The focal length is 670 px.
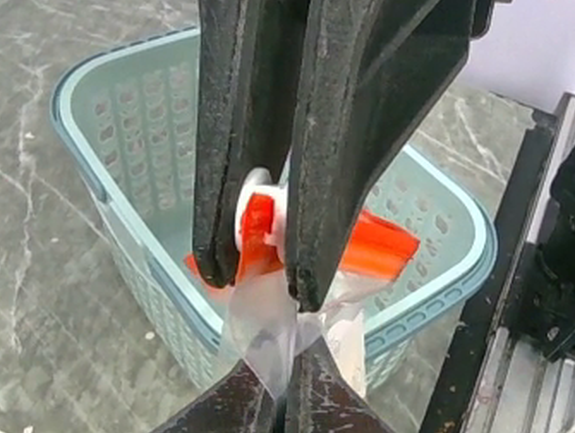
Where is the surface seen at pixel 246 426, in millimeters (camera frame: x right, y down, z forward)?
(-5, 28, 88)

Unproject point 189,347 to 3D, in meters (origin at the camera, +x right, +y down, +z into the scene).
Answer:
(-0.064, 0.087, 0.444)

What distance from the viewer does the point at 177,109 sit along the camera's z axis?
0.550 meters

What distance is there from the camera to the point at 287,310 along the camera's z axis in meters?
0.114

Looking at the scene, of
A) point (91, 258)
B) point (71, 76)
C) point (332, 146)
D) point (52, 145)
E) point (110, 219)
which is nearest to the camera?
point (332, 146)

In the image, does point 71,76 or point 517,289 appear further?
point 517,289

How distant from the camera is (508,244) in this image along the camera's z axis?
2.115ft

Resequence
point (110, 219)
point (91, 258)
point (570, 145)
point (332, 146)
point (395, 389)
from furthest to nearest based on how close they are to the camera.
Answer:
1. point (570, 145)
2. point (91, 258)
3. point (395, 389)
4. point (110, 219)
5. point (332, 146)

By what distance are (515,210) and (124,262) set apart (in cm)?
39.6

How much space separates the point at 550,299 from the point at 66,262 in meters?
0.422

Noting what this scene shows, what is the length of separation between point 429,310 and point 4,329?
0.341 meters

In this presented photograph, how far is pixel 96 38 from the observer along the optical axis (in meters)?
0.800

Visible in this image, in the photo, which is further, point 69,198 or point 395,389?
point 69,198

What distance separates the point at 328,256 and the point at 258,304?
1.4 cm

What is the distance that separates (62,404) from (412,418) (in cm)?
26.2

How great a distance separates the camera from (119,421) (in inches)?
19.08

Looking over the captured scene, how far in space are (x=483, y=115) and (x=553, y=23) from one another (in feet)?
0.442

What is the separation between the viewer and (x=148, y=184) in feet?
1.869

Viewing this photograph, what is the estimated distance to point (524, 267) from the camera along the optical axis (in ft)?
2.009

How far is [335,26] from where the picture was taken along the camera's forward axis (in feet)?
0.334

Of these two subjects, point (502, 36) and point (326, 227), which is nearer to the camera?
point (326, 227)

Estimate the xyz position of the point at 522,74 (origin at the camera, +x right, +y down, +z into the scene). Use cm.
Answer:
(29.4, -17.6, 83.3)

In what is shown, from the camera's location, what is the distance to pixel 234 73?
108 mm
